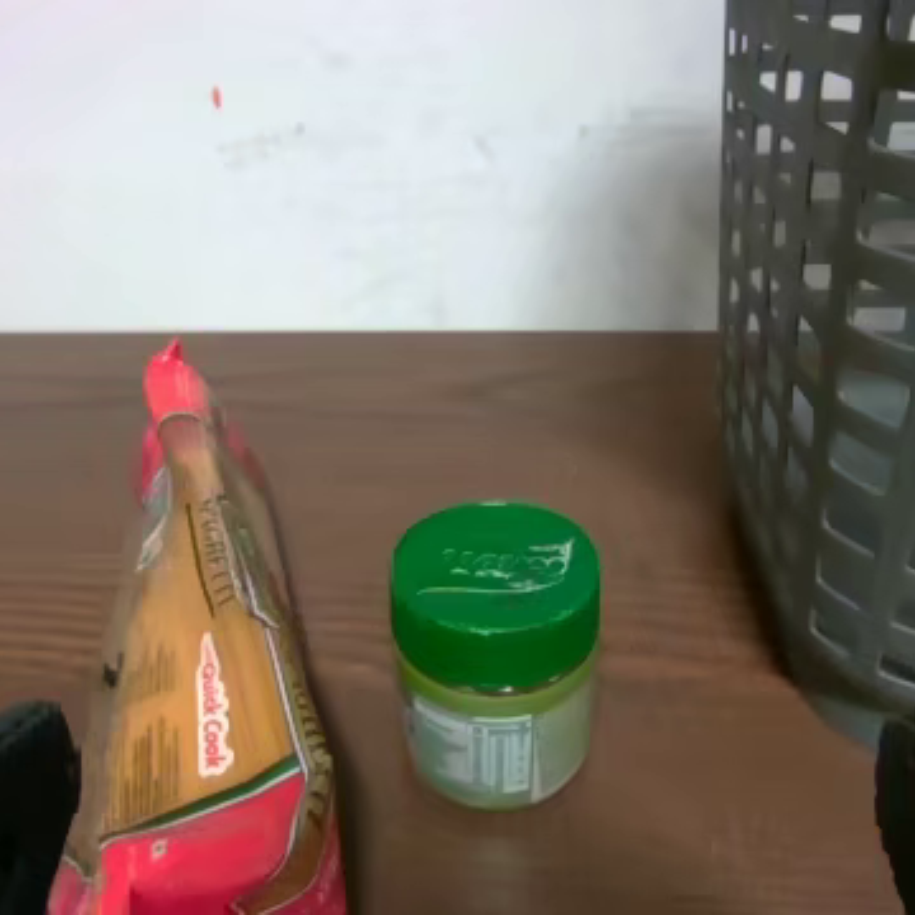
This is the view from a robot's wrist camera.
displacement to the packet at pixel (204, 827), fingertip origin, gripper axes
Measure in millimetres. 73 left, 119 down and 88 forward
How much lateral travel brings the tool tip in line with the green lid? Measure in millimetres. 7 right
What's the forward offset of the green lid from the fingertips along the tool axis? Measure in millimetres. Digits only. 135
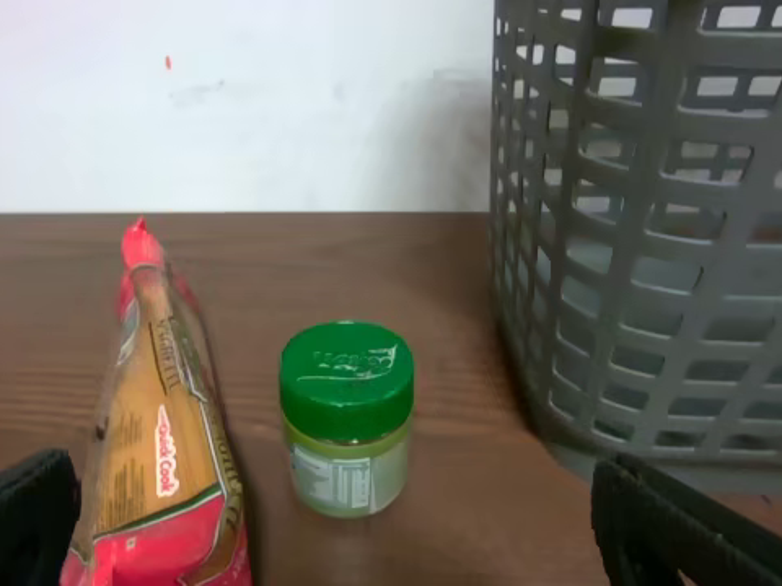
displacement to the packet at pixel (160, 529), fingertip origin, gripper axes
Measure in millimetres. 73 left, 119 down and 88 forward
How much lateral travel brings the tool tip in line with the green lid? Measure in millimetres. 7 right
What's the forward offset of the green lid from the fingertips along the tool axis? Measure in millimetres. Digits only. 138
